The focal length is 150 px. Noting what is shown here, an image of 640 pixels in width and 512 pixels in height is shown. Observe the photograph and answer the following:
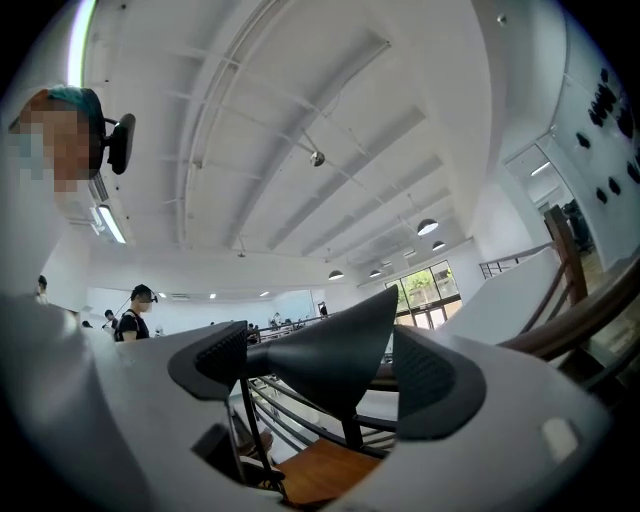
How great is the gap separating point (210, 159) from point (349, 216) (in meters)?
3.985

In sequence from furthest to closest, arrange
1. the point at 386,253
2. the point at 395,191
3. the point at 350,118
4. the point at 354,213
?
the point at 386,253 → the point at 354,213 → the point at 395,191 → the point at 350,118

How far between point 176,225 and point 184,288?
2.044 m

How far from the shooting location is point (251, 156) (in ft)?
7.582

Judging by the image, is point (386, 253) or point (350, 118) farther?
point (386, 253)

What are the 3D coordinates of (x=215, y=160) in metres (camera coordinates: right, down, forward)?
(-1.775, -1.601, 2.126)

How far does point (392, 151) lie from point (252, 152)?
2.826 meters

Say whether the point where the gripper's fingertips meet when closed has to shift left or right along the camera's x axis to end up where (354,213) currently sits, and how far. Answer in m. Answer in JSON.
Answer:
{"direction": "right", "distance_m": 1.211}

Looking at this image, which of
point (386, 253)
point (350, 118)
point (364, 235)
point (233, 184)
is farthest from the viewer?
point (386, 253)

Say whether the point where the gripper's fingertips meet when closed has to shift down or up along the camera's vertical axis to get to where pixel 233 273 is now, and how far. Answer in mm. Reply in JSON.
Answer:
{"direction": "down", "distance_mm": 694}

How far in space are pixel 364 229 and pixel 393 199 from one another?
5.210 feet

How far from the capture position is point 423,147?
2.620m

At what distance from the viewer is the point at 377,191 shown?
3.847 meters

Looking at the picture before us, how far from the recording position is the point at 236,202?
3216 mm

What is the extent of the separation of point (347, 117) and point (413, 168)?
2.289 metres

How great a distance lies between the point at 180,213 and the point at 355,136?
403.2 cm

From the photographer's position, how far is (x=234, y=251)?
15.748ft

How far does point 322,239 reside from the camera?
18.208 feet

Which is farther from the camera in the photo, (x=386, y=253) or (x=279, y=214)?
(x=386, y=253)

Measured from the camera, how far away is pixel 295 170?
2.866 meters

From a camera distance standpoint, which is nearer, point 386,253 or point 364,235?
point 364,235

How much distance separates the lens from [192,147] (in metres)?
1.499

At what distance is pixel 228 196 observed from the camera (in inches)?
117.20

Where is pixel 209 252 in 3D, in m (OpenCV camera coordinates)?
(-3.473, 0.036, 4.313)

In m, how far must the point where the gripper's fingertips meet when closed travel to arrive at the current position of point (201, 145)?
2.896

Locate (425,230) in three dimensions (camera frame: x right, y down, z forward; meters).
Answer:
(2.607, -0.501, 3.139)

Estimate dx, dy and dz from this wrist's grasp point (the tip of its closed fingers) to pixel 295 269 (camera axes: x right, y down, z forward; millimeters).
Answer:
(-849, 683, 5971)
